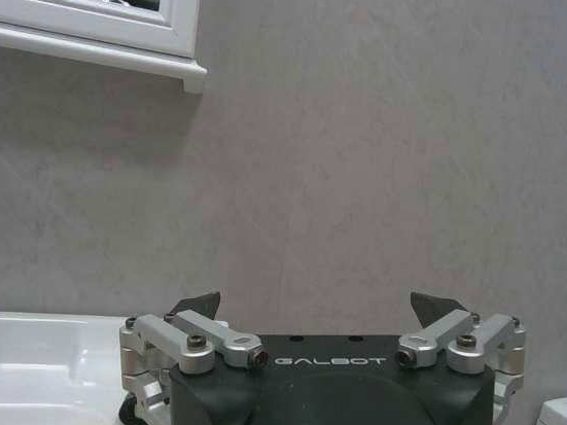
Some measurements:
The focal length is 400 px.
pixel <42, 346> vs pixel <508, 294> farther: pixel <508, 294>
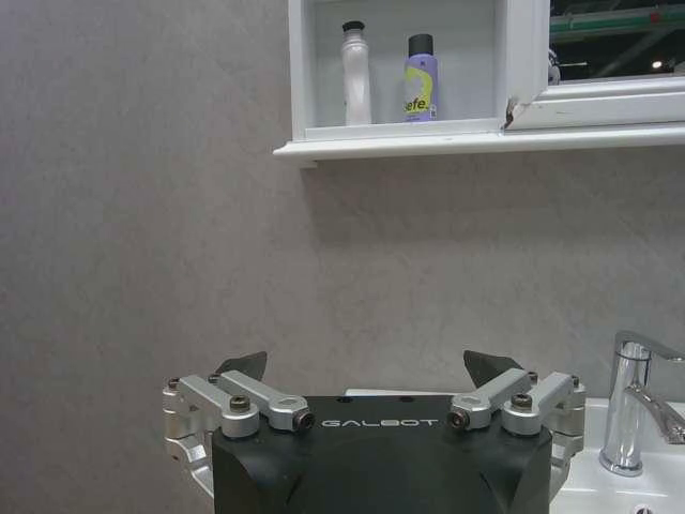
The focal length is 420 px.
pixel <613, 95> vs pixel <307, 162> farther: pixel <307, 162>
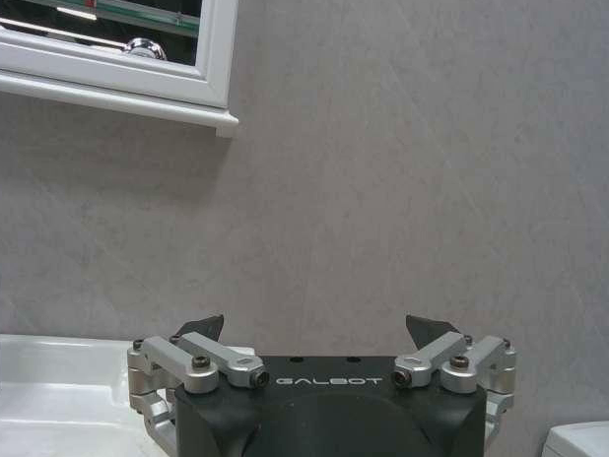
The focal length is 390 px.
pixel <596, 388> vs pixel <434, 11> farther: pixel <596, 388>
